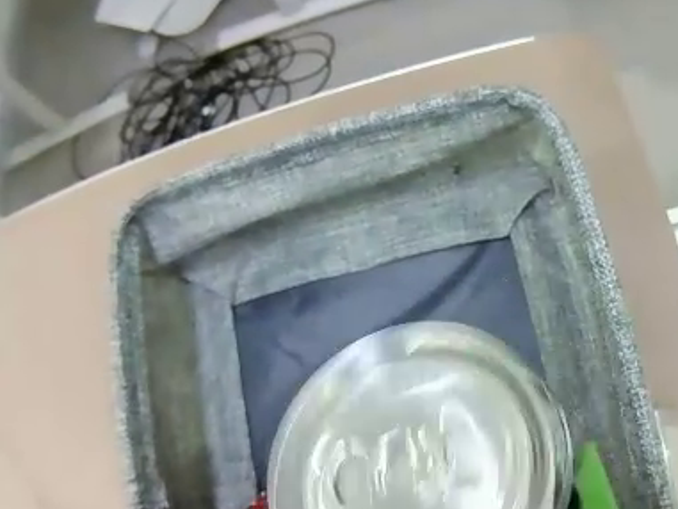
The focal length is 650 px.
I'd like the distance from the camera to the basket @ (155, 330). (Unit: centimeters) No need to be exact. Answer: About 32 cm
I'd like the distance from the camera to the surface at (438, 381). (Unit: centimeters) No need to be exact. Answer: About 11 cm
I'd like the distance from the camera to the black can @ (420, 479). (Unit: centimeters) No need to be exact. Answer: About 10 cm
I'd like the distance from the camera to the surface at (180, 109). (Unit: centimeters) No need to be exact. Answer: About 147 cm
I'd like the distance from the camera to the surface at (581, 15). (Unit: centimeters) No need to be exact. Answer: About 128 cm
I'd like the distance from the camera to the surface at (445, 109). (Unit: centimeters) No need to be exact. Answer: About 29 cm
